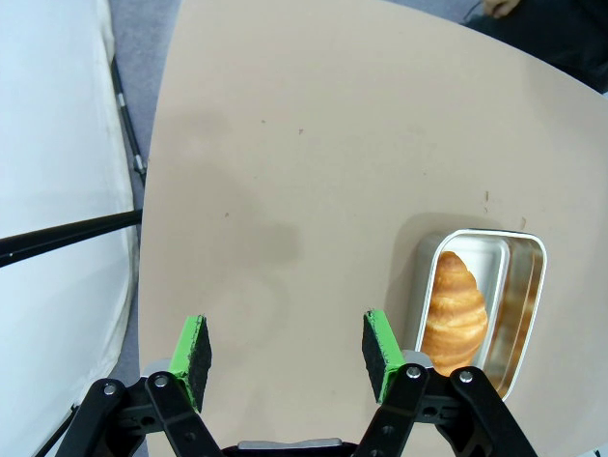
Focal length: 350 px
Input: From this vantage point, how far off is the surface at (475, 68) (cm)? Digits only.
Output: 30.2
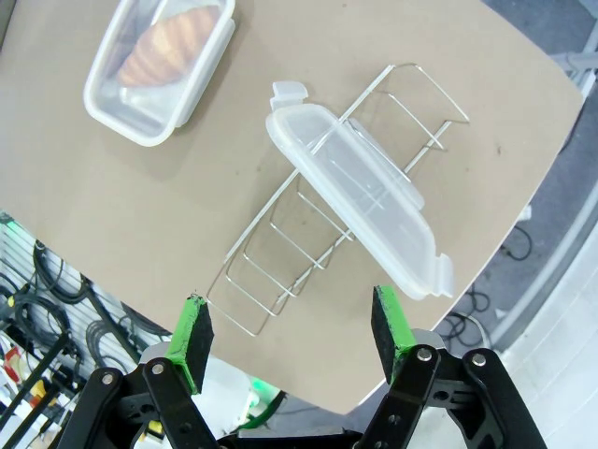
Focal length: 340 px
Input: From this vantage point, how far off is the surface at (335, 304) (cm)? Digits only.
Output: 42.7
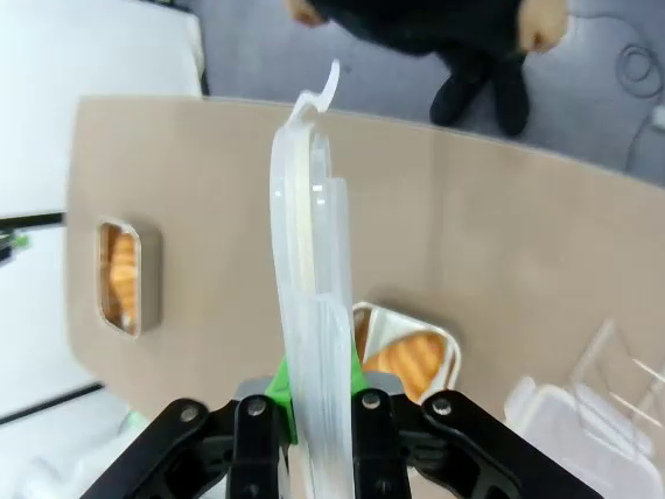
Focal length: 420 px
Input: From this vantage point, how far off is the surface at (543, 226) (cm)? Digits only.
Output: 37.9
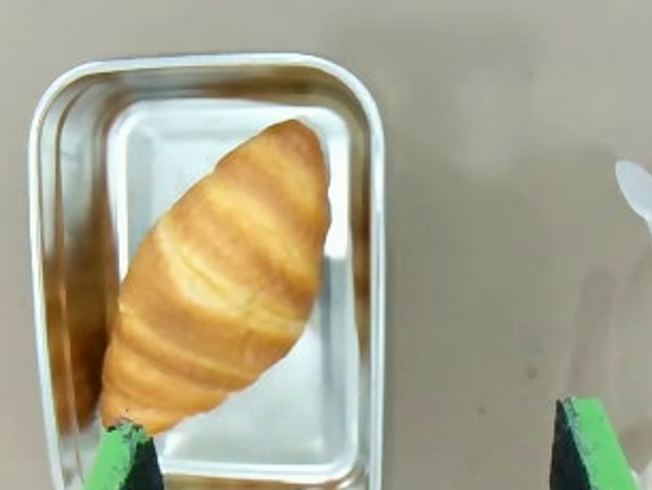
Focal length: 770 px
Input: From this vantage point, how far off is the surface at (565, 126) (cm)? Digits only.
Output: 30.3
